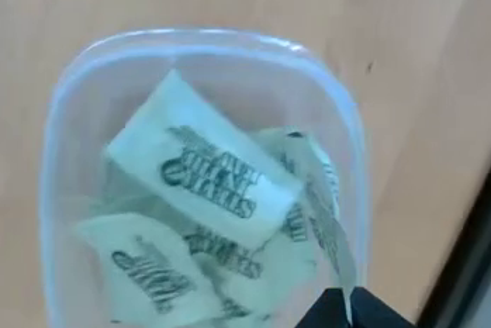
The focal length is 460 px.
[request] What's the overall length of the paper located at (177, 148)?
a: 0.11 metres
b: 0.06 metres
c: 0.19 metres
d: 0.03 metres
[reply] b
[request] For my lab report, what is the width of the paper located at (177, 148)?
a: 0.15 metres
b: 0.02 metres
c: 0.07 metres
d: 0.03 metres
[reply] d
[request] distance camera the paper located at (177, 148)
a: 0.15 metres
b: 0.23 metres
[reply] a
